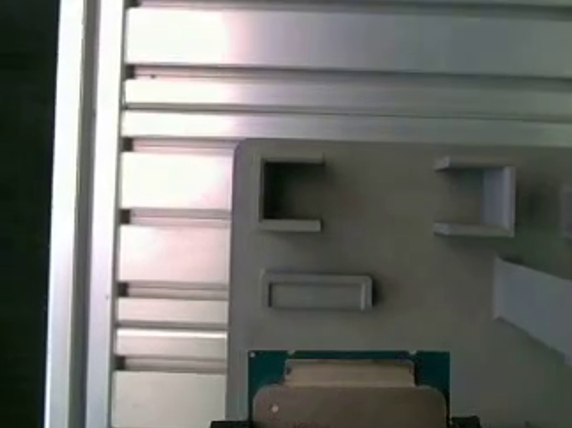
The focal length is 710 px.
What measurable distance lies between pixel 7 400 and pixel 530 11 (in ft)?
3.793

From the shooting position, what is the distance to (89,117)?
1.282 feet

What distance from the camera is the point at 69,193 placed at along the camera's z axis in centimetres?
38.7

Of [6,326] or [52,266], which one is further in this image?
[6,326]

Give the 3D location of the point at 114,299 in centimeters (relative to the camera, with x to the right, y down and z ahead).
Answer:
(-9.4, 4.7, 39.1)

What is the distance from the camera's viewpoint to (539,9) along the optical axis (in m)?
0.381

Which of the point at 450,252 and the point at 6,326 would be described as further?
the point at 6,326

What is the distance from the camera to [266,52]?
0.383 m

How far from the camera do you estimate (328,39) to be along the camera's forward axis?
382 millimetres

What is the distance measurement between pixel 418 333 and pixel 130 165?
0.181 meters

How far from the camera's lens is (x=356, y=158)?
1.238 ft

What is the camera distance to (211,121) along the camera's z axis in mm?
386

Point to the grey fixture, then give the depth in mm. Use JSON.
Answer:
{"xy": [415, 275], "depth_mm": 377}

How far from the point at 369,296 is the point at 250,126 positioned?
11.2 centimetres

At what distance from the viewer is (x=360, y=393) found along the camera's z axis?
0.155m

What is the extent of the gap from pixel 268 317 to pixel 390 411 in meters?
0.227

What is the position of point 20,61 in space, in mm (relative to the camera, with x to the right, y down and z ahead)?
(-472, -273, 1247)
